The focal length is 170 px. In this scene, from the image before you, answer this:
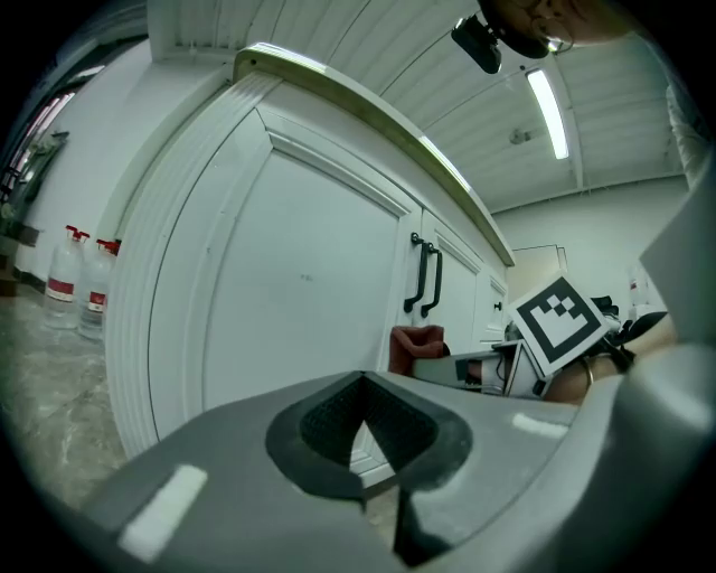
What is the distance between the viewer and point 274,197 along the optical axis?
0.147 metres

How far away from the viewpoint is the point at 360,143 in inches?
7.97

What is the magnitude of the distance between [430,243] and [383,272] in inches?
4.56

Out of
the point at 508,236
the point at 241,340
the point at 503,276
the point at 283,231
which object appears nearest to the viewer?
the point at 241,340

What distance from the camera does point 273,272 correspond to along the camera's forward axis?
0.477 feet

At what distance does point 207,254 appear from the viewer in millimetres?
111

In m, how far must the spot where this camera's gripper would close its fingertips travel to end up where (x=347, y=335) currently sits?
0.077

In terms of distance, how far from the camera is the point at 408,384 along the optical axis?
8.8 centimetres

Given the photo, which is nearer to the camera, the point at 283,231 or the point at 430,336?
the point at 283,231

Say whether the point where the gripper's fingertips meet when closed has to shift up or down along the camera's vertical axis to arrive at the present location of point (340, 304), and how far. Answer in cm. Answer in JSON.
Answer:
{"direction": "up", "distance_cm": 3.4}

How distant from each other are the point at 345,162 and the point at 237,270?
180 mm

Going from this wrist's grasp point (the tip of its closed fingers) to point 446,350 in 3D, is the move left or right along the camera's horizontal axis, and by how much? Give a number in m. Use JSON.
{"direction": "right", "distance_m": 0.092}

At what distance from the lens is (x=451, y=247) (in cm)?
31.4

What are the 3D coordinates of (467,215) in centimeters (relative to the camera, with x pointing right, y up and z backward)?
(28.2, 18.9, -37.8)

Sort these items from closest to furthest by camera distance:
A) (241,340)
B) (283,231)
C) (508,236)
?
(241,340) < (283,231) < (508,236)

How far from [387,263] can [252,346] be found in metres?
0.183

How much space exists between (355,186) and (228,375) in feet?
0.818

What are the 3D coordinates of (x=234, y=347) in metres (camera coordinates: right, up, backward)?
(-0.108, -0.052, -0.121)

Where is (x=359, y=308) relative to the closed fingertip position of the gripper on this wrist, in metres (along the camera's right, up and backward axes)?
(-0.007, 0.029, -0.085)

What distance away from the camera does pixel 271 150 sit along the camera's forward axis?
0.141 meters

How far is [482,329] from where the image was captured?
397mm

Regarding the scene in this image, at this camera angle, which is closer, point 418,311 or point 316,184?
point 316,184

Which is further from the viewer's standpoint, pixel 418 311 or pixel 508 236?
pixel 508 236

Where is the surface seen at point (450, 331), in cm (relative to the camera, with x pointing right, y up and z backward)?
(17.9, -8.7, -30.2)

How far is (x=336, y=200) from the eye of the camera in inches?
7.31

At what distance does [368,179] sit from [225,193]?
17.3 cm

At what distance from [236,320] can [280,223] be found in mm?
99
